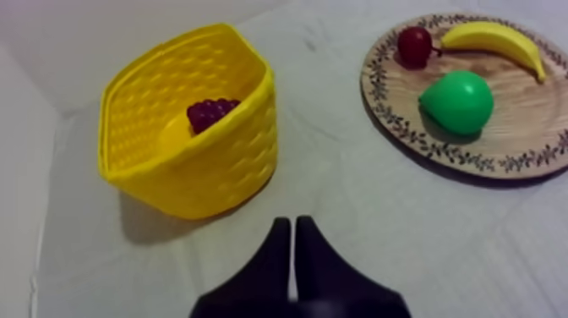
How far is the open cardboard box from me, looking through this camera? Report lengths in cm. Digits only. no open cardboard box in this image
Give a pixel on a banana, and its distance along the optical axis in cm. column 494, row 40, 35.8 cm
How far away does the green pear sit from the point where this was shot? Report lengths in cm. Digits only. 28.0
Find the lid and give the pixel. lid not visible
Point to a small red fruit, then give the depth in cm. column 413, row 44, 37.7 cm
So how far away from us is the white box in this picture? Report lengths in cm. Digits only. not found
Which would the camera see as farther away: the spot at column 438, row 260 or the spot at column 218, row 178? spot at column 218, row 178
